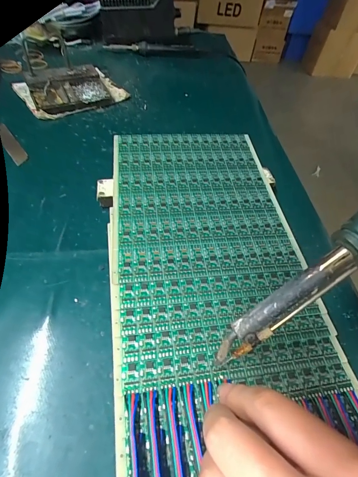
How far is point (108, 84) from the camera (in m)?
0.431
